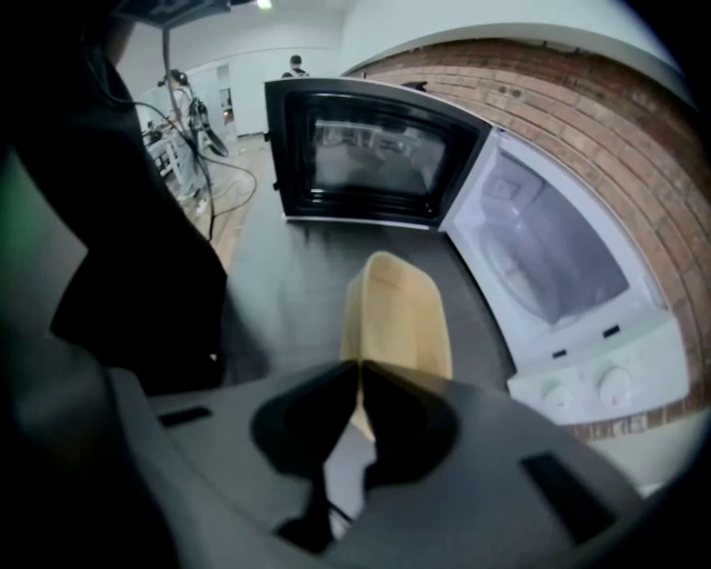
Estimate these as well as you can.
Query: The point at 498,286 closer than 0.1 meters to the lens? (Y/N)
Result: N
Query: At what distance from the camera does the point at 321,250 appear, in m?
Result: around 0.29 meters
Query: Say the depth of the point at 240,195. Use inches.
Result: around 61 inches
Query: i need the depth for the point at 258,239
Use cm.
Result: around 29 centimeters
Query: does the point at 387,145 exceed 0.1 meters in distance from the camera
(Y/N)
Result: Y
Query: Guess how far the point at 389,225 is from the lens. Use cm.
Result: around 35 centimeters
